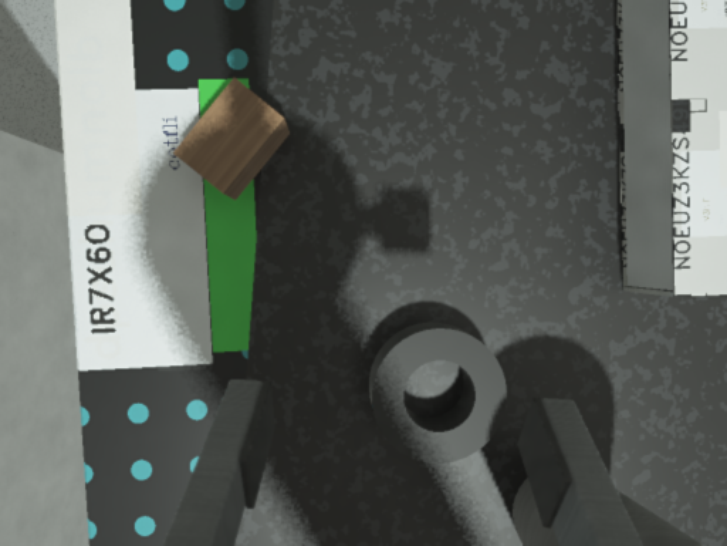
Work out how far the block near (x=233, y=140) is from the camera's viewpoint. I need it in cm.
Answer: Maybe 18.5 cm.
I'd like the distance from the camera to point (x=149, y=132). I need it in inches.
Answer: 8.1 in.
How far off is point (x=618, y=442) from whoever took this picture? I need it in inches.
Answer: I'd say 8.8 in.
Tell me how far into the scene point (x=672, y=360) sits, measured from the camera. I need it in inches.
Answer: 8.8 in from the camera.
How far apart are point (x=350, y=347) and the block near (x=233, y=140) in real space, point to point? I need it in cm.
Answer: Around 10.6 cm.
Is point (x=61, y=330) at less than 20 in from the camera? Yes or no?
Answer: No
